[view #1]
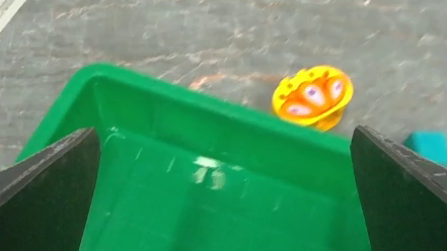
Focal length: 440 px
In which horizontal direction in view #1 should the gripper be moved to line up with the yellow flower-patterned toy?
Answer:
right
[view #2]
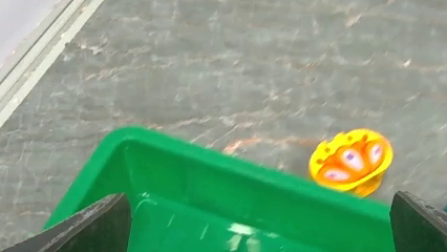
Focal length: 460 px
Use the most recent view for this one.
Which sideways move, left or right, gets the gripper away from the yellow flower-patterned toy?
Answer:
left
